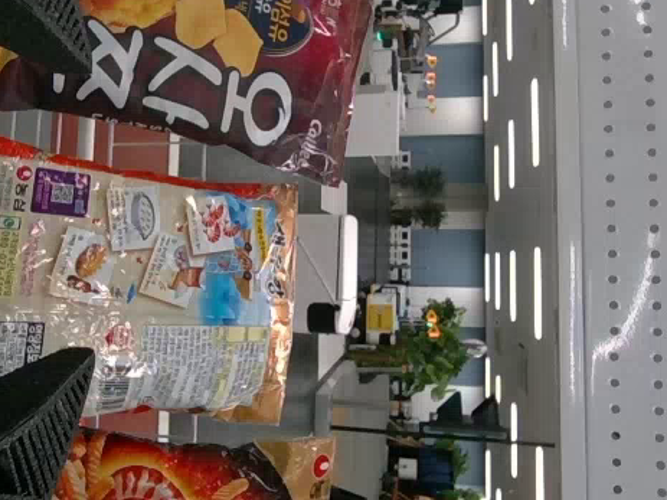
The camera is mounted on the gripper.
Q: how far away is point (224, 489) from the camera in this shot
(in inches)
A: 13.7 in
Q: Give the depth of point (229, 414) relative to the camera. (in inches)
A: 15.5 in
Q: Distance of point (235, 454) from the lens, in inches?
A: 14.2 in
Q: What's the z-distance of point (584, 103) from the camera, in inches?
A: 14.3 in
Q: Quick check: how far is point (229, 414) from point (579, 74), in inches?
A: 12.8 in
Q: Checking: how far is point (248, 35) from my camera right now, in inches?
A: 14.2 in
